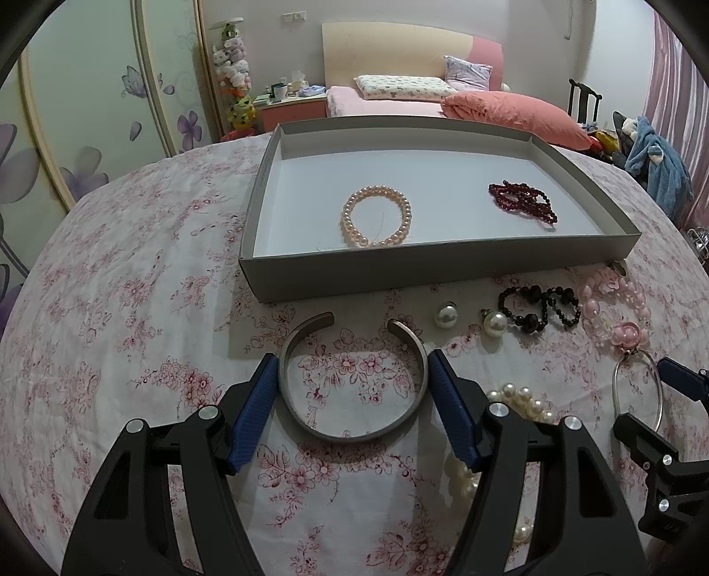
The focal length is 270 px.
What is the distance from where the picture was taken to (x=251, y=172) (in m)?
0.247

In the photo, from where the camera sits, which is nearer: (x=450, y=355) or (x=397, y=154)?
(x=450, y=355)

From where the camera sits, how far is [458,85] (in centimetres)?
148.3

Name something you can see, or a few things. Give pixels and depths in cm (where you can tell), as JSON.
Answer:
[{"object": "grey cuff bracelet", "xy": [354, 432]}, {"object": "pink pearl bracelet", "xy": [376, 215]}, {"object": "grey tray", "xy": [399, 267], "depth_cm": 13.5}, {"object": "dark red bead bracelet", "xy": [523, 201]}]

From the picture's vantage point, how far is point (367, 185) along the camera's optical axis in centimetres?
21.7

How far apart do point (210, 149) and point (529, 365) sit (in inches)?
16.42

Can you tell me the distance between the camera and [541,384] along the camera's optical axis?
0.112 m

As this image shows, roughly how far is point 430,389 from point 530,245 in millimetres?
99

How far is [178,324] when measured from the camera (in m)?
0.138

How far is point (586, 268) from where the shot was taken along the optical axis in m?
0.160

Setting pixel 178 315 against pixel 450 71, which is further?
pixel 450 71

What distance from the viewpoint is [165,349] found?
12.7 centimetres

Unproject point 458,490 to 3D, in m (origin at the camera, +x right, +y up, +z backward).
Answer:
(0.044, -0.085, -0.085)

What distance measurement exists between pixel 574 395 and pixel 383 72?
222.7 cm

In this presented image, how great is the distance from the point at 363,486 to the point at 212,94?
232.0 cm

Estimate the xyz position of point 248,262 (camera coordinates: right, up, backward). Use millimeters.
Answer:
(-48, 12, -120)

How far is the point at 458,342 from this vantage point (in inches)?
5.13

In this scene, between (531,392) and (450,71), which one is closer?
(531,392)
